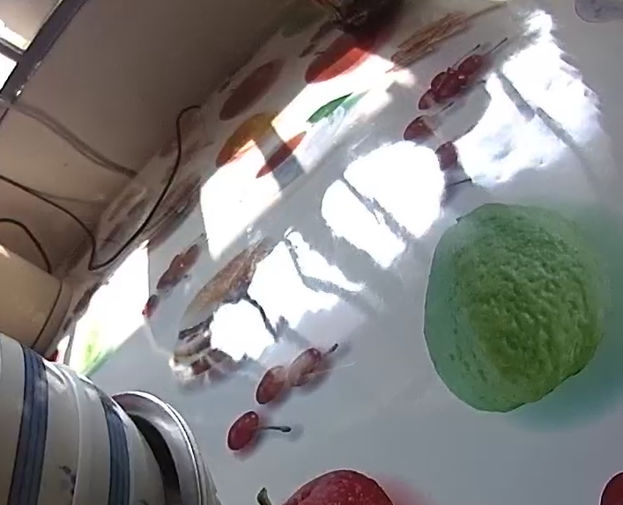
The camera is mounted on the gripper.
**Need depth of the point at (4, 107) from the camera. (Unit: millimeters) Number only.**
636

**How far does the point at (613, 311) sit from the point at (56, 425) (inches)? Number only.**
6.3

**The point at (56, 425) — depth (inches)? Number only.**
3.8

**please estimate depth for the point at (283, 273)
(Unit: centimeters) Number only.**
30.0

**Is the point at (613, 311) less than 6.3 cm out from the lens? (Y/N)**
N

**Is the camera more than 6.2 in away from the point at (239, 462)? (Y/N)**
Y

